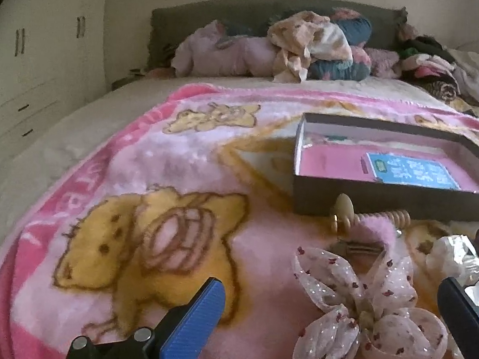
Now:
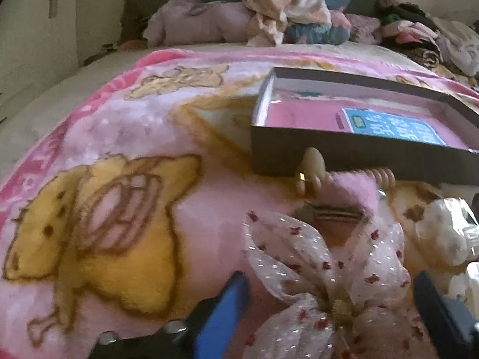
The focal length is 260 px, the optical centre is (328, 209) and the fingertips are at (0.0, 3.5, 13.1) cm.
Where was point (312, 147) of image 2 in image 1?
[343, 193]
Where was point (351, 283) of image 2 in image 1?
[372, 297]
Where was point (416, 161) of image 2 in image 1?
[430, 203]
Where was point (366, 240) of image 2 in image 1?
[384, 267]
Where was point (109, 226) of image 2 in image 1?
[172, 251]
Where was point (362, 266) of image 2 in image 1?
[380, 285]
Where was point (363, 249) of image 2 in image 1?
[382, 274]
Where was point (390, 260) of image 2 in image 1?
[401, 281]
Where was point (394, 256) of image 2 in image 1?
[404, 279]
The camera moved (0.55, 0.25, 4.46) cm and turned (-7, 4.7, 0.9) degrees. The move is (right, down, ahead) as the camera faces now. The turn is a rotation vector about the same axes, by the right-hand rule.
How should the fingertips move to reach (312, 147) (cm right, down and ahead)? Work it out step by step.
Match in image 1: (343, 193)
Lens distortion: too large to triangulate
Depth ≈ 18.4 cm
Right of the camera = (x - centre x) * depth / focal length = (312 - 328) * 18.4 / 260 = -1.1 cm
Down from the camera = (y - centre y) * depth / focal length = (147 - 209) * 18.4 / 260 = -4.4 cm
From the fingertips = (right, down, depth) - fingertips = (-1.1, -4.4, 18.4) - (0.0, 3.5, 13.1) = (-1.1, -7.9, 5.3) cm
If I closed now, would that point be between the fingertips? no
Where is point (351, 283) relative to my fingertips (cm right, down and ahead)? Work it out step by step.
Match in image 1: (372, 297)
Lens distortion: too large to triangulate
Depth ≈ 10.9 cm
Right of the camera = (x - centre x) * depth / focal length = (351 - 328) * 10.9 / 260 = 1.0 cm
Down from the camera = (y - centre y) * depth / focal length = (283 - 209) * 10.9 / 260 = 3.1 cm
From the fingertips = (right, down, depth) - fingertips = (1.0, 3.1, 10.9) - (0.0, 3.5, 13.1) = (1.0, -0.4, -2.2) cm
If I closed now, would that point be between the fingertips? yes
